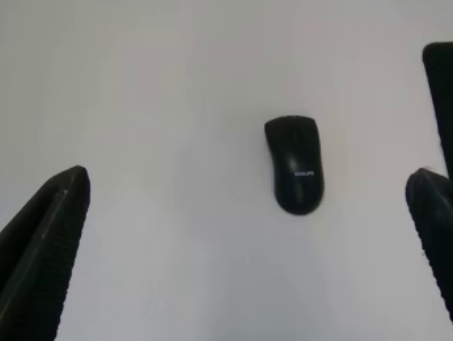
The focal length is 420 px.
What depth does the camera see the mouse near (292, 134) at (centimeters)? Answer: 46.1 centimeters
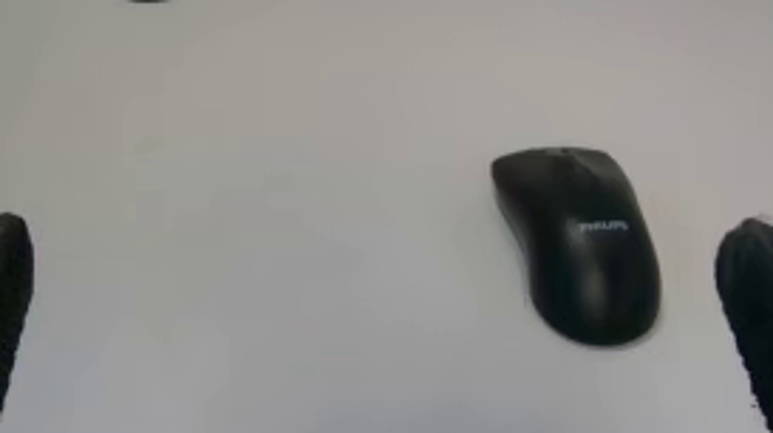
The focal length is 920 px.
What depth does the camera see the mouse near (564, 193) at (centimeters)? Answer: 39.9 centimeters
